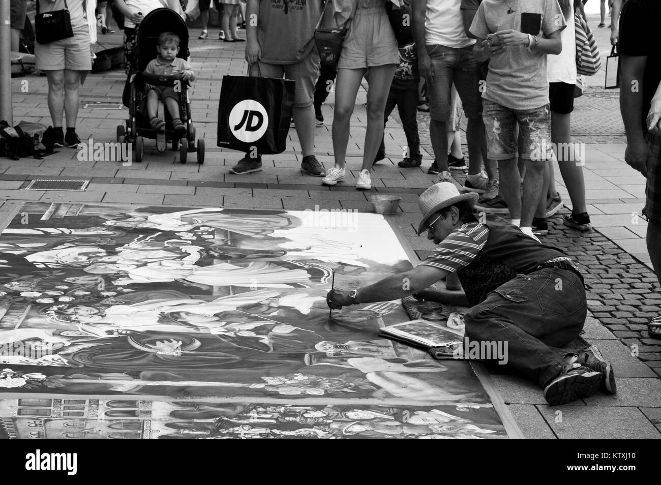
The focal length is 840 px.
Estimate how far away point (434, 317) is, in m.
4.043
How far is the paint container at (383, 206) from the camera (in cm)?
576.2
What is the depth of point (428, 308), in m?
4.117
